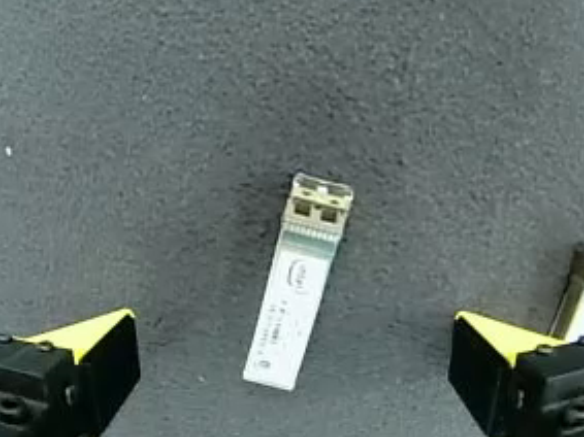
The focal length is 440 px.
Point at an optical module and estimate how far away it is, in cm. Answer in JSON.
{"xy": [298, 310], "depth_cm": 10.3}
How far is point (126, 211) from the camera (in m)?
0.111
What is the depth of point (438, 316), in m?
0.108
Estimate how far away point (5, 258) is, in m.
0.115
